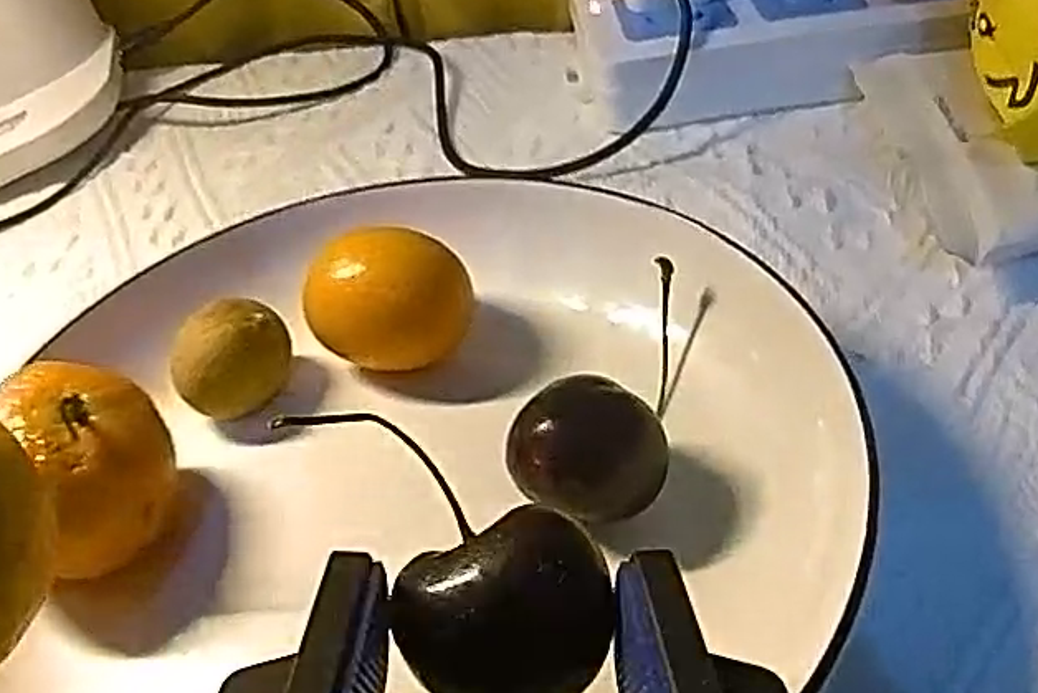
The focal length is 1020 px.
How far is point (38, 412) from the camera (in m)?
0.178
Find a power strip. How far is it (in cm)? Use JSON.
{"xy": [746, 27], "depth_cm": 28.5}
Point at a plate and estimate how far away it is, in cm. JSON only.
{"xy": [772, 389], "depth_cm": 18.7}
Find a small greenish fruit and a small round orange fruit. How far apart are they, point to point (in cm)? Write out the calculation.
Small greenish fruit: at (227, 354), depth ≈ 21.2 cm
Small round orange fruit: at (384, 300), depth ≈ 21.2 cm
Offset in the image plane ≈ 3.6 cm
Depth offset = 21.2 - 21.2 = 0.0 cm
Total distance = √(offset in the image plane² + depth offset²) = √(3.6² + 0.0²) = 3.6 cm
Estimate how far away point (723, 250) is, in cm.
20.6
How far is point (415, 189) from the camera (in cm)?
24.1
